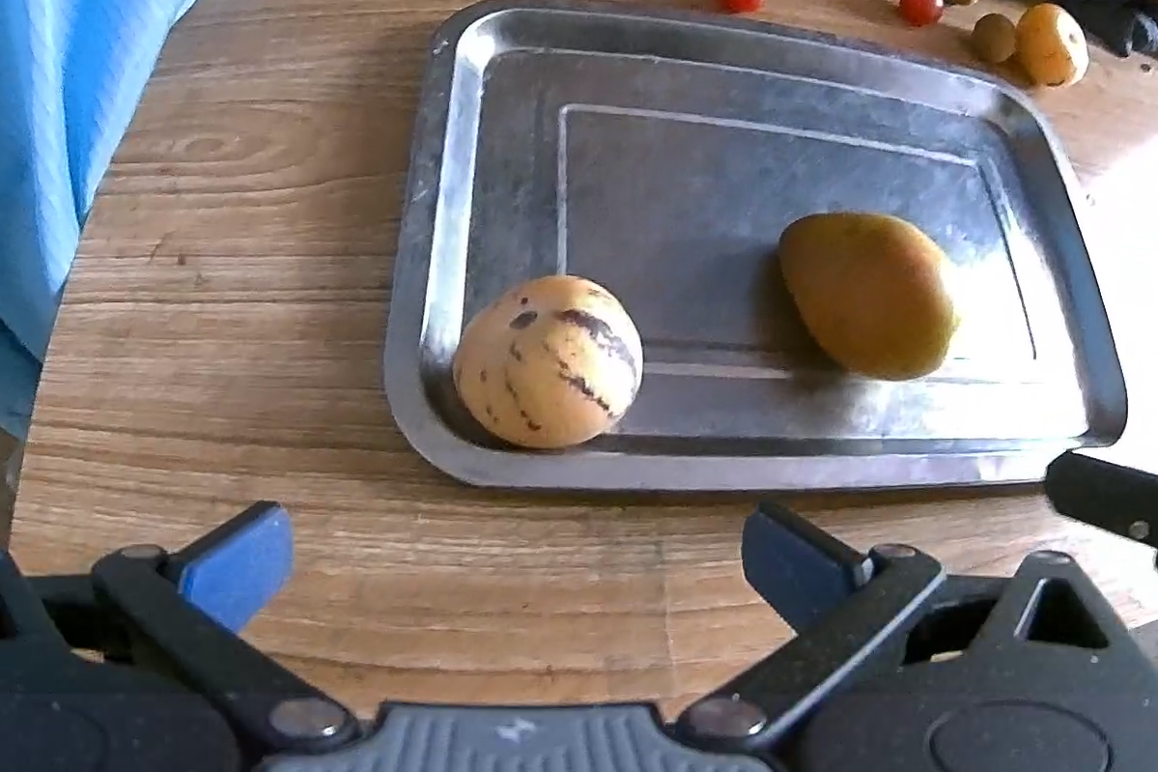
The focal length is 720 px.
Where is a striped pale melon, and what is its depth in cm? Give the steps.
Pixel: (548, 374)
Edge pixels: (498, 298), (602, 434)
Span in pixels = √((602 − 498)² + (434 − 298)²) = 171 px
Actual span ≈ 4.1 cm
Distance from the camera = focal length × actual span / span in pixels = 720 × 4.1 / 171 = 17.3 cm
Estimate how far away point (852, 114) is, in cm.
27.1
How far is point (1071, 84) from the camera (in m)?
0.278
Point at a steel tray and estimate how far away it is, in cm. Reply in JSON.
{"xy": [1033, 208], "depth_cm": 25.6}
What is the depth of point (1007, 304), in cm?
23.7
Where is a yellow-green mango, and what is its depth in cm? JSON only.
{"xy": [866, 295], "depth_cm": 19.1}
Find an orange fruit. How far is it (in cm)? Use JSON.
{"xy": [1053, 45], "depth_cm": 26.9}
